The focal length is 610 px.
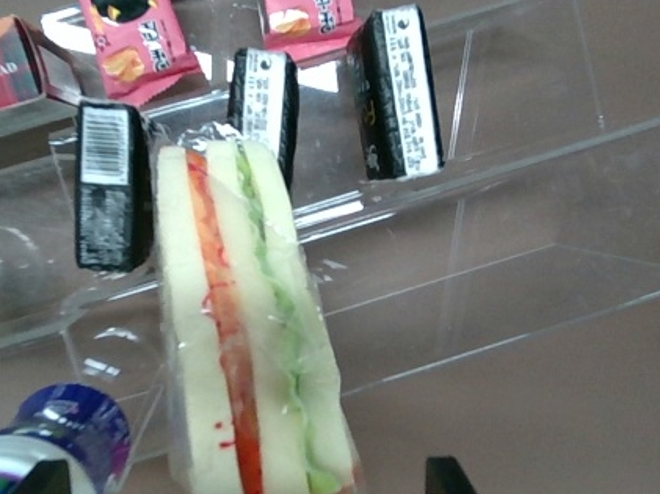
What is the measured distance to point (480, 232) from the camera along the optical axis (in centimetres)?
42.4

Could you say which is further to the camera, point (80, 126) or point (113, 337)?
point (113, 337)

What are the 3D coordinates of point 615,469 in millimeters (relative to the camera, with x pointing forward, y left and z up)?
(449, -208, -163)

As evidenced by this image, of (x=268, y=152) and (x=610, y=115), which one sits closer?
(x=268, y=152)

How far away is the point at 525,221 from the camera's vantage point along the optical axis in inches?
16.83

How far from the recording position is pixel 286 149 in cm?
26.7

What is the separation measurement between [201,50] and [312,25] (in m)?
0.09

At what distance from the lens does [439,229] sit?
421mm

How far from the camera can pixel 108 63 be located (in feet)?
1.07

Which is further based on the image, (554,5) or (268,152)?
(554,5)

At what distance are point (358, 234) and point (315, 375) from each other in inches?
9.09

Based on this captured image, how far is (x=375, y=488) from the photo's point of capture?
1.405ft

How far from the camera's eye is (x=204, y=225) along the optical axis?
217 millimetres

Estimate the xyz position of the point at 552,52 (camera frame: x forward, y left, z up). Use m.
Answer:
(0.421, -0.151, 0.132)

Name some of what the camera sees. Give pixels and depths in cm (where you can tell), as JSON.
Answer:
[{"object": "sandwich", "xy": [245, 334], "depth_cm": 19.0}, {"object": "blue-lidded jar", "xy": [2, 482]}]

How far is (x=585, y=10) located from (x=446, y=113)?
119 mm

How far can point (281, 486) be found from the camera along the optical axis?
164 millimetres

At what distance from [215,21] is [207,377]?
0.936ft
